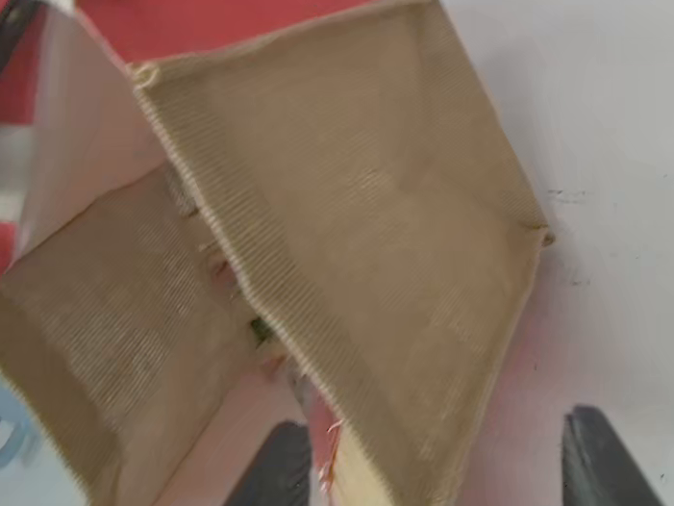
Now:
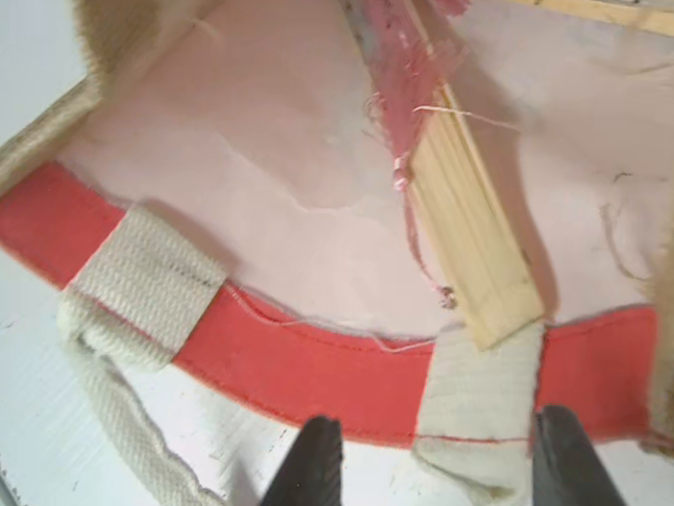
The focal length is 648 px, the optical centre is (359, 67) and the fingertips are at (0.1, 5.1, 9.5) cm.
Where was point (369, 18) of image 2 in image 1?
[305, 384]
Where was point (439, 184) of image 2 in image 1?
[348, 477]
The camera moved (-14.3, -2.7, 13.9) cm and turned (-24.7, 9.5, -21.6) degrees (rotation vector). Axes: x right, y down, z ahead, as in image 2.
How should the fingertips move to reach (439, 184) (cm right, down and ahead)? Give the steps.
Same point in image 1: (348, 477)
Lens distortion: small
Corrected for the turn = (348, 477) rotated by (24.7, -9.5, 21.6) degrees = (164, 119)
Shift in x = 164 - 439 = -275 px
Pixels from centre = 164 - 359 = -195 px
Depth = (focal length × move right - pixels from centre × move ahead) / shift = (648 × (-14.3) - (-195) × 13.9) / (-275) = (-9266.4 - (-2710.5)) / (-275) = -6555.9 / (-275) = 23.8 cm
Right of the camera ≈ 2.9 cm
Down from the camera ≈ 4.0 cm
Offset = (right, down, depth) - fingertips = (2.9, 4.0, 23.8) - (0.1, 5.1, 9.5) = (2.8, -1.1, 14.3) cm
If I closed now, would that point be between the fingertips? no
